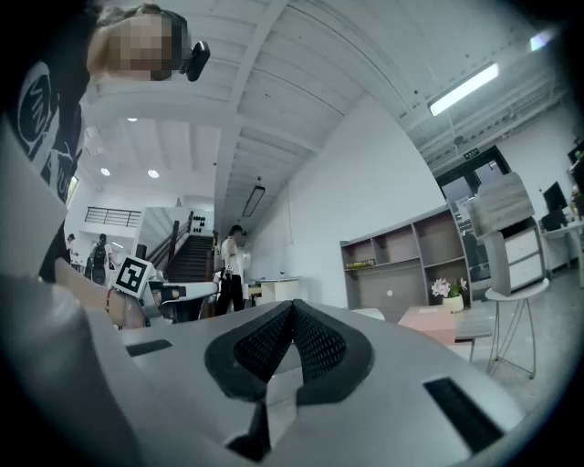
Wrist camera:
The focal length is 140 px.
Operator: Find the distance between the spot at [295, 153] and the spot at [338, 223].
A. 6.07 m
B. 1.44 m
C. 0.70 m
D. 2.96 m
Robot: B
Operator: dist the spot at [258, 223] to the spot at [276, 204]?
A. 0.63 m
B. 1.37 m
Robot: B
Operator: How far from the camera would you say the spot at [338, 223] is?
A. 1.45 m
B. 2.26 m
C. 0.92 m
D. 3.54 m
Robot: A
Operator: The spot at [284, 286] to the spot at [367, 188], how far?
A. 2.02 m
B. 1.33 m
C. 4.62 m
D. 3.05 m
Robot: B
